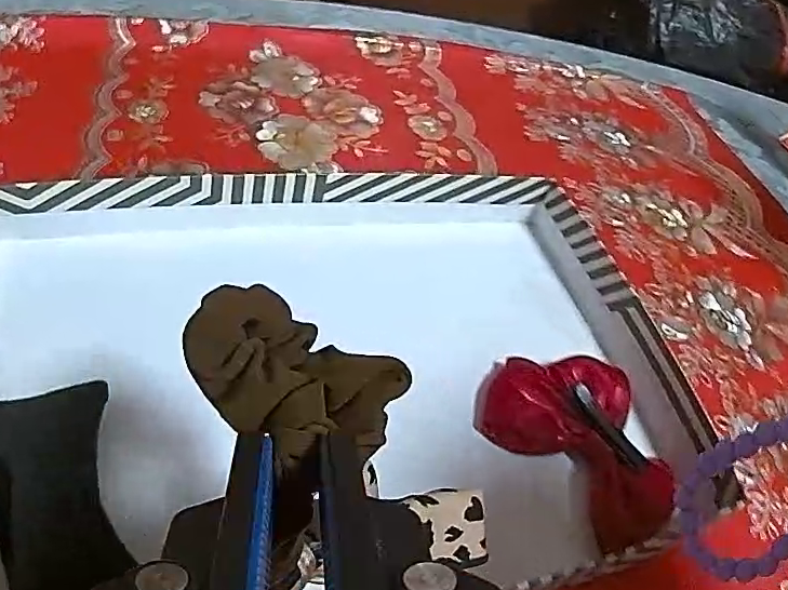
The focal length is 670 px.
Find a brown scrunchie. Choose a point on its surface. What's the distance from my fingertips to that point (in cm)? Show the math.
Where the fingertips would meet: at (298, 453), depth ≈ 13.1 cm
Brown scrunchie: at (253, 361), depth ≈ 13.7 cm
Ahead = object depth − fingertip depth = 13.7 − 13.1 = 0.6 cm
Right of the fingertips ≈ -0.9 cm
Down from the fingertips ≈ -1.8 cm
Total distance = √(ahead² + right² + down²) = √(0.6² + (-0.9)² + (-1.8)²) = 2.1 cm
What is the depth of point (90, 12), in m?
0.51
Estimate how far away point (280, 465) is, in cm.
12.2
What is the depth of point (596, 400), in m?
0.29
